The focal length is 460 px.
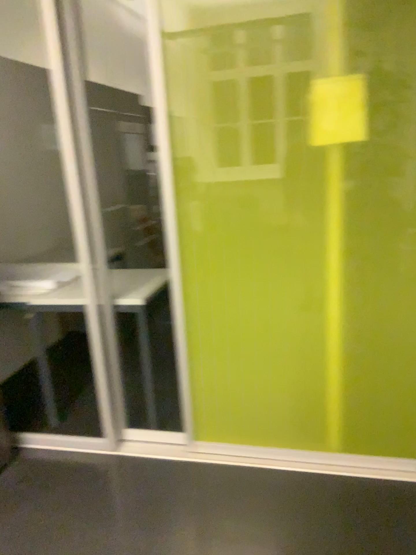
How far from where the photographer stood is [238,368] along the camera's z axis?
2064 mm

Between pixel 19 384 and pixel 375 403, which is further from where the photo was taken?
pixel 19 384

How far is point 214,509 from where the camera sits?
6.01 ft

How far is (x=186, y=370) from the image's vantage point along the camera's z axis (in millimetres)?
2098

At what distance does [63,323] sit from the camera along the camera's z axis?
135 inches

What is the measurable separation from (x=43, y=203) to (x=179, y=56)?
6.02ft

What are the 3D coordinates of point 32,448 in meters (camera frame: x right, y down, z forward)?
(-0.85, 0.87, 2.28)

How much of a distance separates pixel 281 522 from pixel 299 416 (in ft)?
1.49

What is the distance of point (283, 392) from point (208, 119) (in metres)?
1.20

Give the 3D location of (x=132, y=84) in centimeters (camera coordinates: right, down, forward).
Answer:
(-29, -73, 180)

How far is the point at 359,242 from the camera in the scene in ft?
5.93

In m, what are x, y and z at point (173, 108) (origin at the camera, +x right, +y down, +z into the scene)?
(-0.13, -0.63, 1.80)

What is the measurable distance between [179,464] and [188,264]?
913 mm

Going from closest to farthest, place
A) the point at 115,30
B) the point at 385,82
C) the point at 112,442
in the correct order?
the point at 385,82 < the point at 115,30 < the point at 112,442

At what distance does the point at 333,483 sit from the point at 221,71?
1.72 metres

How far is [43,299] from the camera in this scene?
2301mm

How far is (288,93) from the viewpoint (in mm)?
1729

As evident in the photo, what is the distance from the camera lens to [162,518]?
181 centimetres

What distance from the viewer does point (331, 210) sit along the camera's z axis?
1798 millimetres

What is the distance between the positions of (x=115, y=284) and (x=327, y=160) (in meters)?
1.10

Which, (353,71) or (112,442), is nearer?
(353,71)

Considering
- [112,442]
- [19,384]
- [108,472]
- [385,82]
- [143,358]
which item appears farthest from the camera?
[143,358]

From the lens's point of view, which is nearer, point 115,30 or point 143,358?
point 115,30
